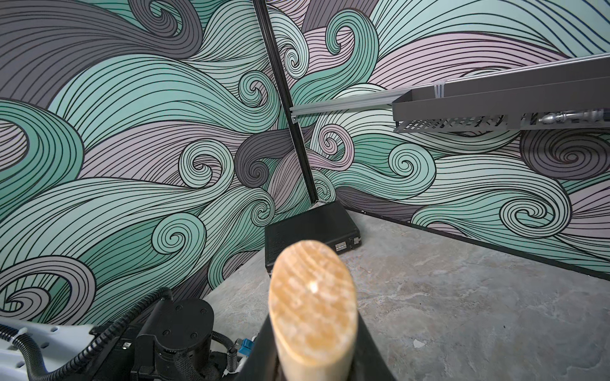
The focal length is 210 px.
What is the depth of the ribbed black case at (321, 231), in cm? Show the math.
Physical span ≈ 29.6 cm
Endpoints: (265, 250), (353, 222)
Apparent span = √((353 − 265)² + (250 − 222)²) = 92 px
Distance = focal length × physical span / apparent span = 210 × 29.6 / 92 = 67.6 cm
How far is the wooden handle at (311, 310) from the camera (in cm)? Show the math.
Physical span ≈ 2.7 cm
Endpoints: (269, 310), (356, 310)
Apparent span = 356 − 269 = 87 px
Distance = focal length × physical span / apparent span = 210 × 2.7 / 87 = 6.5 cm
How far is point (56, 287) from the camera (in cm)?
48.8
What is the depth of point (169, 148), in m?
0.610
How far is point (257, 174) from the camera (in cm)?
82.2
